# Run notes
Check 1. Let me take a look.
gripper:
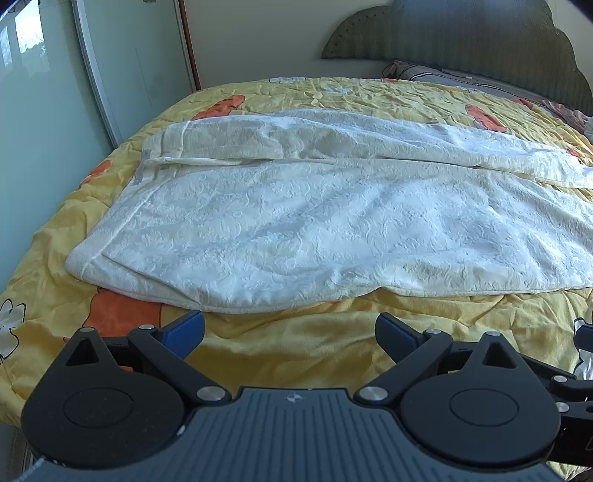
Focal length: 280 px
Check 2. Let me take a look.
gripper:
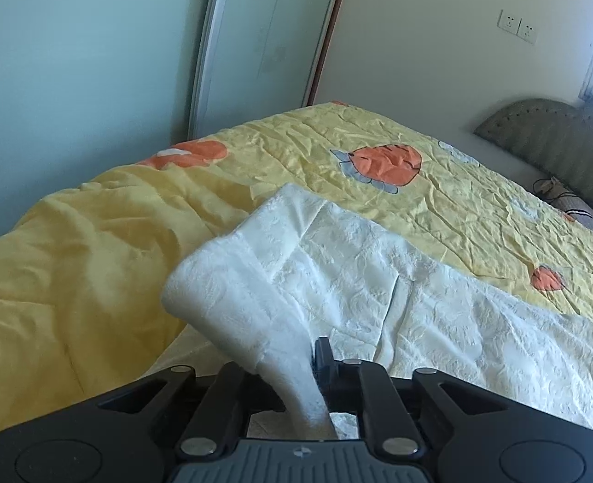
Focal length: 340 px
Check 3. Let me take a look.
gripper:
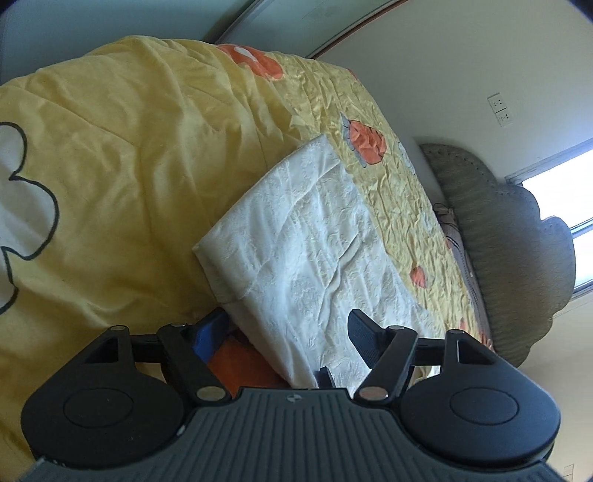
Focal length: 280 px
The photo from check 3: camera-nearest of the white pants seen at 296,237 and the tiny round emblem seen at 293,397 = The tiny round emblem
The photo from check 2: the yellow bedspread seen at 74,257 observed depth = 17 centimetres
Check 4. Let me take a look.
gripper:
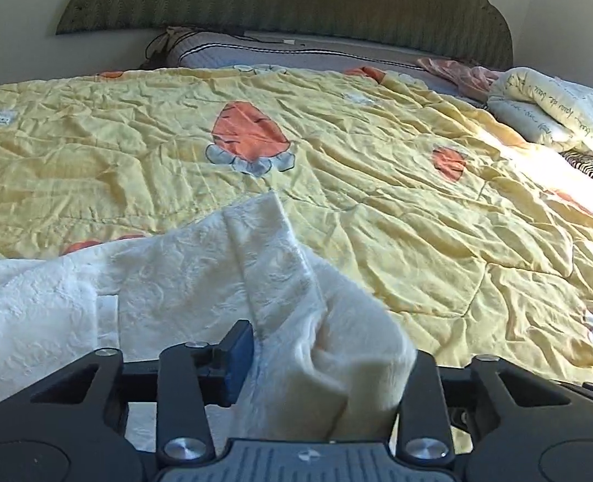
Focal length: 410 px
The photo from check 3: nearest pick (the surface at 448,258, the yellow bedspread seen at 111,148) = The yellow bedspread seen at 111,148
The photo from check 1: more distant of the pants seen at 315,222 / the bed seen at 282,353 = The pants
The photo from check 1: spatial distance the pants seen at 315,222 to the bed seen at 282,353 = 12 centimetres
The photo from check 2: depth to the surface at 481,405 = 7 centimetres
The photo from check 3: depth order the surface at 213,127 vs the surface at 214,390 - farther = The surface at 213,127
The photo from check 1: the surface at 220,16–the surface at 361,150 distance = 147 centimetres
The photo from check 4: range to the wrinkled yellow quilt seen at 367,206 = 37 centimetres
